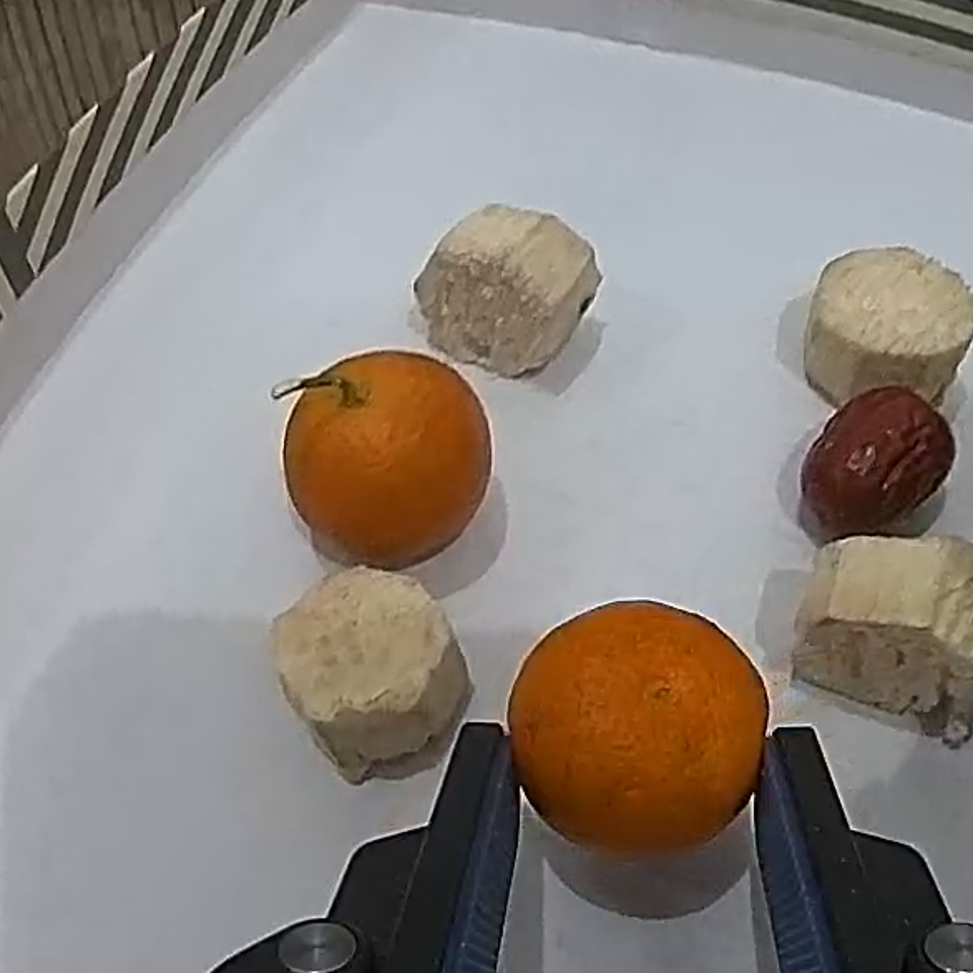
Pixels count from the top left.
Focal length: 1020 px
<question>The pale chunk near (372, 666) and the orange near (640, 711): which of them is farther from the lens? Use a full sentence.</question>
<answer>As for the pale chunk near (372, 666) and the orange near (640, 711), the farther away is the pale chunk.</answer>
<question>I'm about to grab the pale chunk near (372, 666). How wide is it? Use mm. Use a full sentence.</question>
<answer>A gripper closing on the pale chunk near (372, 666) needs an opening of about 24 mm.</answer>
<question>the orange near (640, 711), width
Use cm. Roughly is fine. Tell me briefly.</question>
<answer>In reality, the orange near (640, 711) is 3 cm wide.</answer>
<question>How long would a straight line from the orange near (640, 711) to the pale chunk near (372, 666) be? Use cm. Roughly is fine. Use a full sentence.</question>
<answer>The pale chunk near (372, 666) lies at a distance from the orange near (640, 711) of about 4 cm.</answer>
